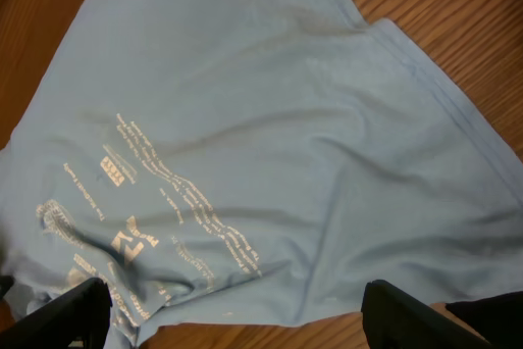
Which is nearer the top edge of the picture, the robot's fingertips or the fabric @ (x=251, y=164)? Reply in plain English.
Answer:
The fabric @ (x=251, y=164) is closer to the top edge than the robot's fingertips.
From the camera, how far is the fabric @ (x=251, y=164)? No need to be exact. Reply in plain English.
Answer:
The fabric @ (x=251, y=164) sits 33 cm from the camera.
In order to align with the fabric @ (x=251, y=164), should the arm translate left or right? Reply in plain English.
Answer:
From the hand's current position, the fabric @ (x=251, y=164) is to the right.
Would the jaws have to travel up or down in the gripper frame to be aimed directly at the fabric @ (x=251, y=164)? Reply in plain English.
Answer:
In gripper coordinates, the vertical direction toward the fabric @ (x=251, y=164) is down.
